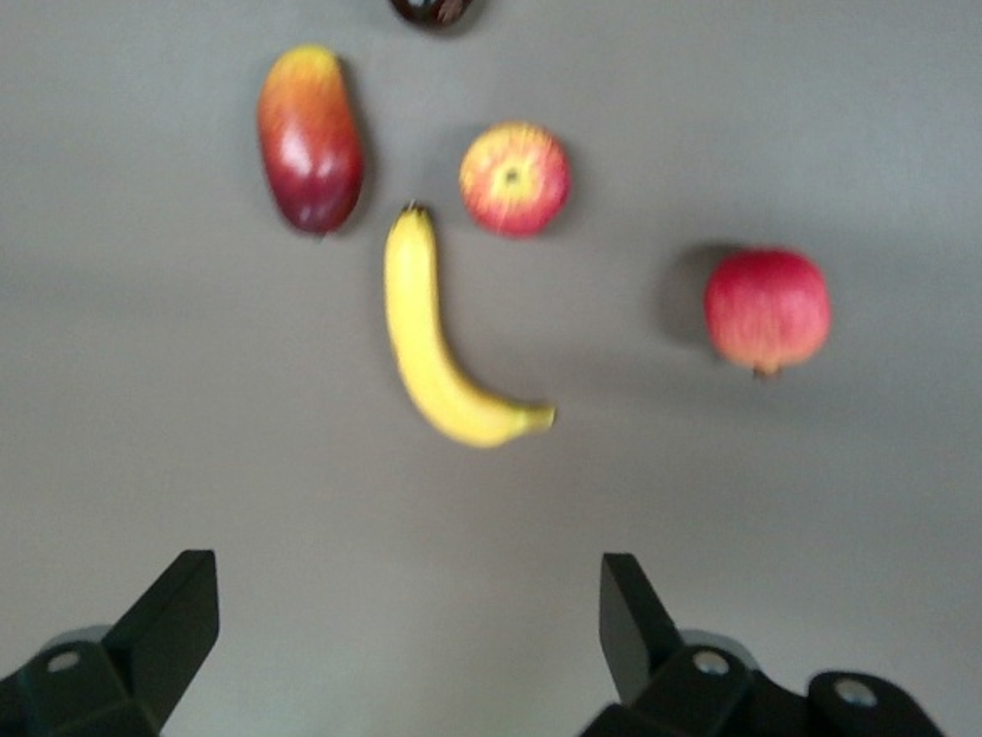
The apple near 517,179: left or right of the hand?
Right
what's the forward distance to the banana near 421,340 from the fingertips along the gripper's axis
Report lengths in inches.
Around 12 inches
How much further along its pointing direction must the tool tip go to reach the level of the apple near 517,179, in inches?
Around 10 inches
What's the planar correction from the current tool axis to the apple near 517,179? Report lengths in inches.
Right by 2 inches, up by 5 inches
